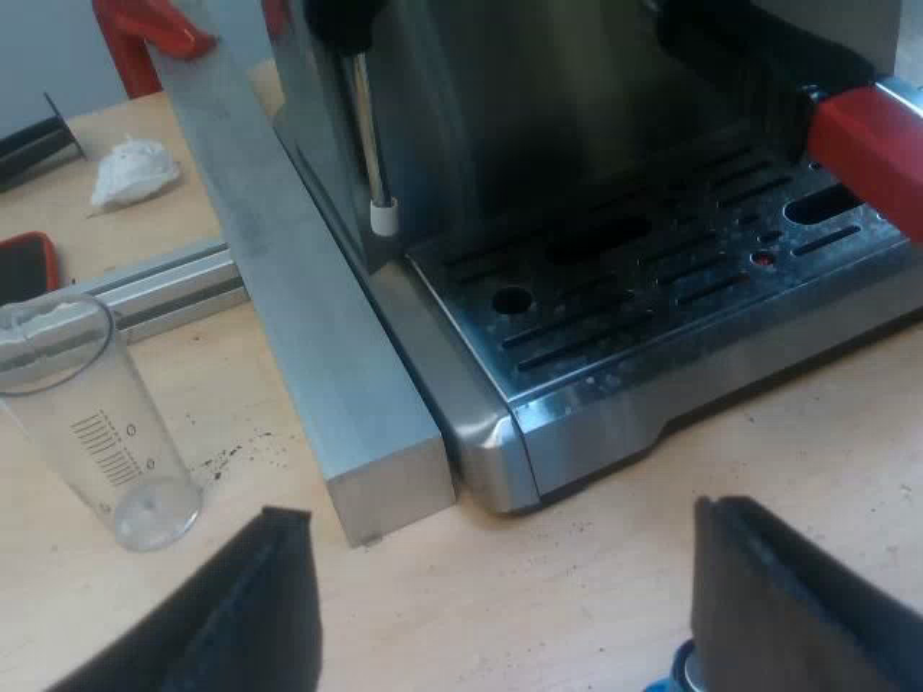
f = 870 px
How far does the white tissue at column 139, row 166 lie from the point of view of this shot? (Unit: centimeters) Digits only. -> 56.2
Along whichever side is longest, how long is the white tissue at column 139, row 166? (Unit: centimeters) Digits only. -> 5.4
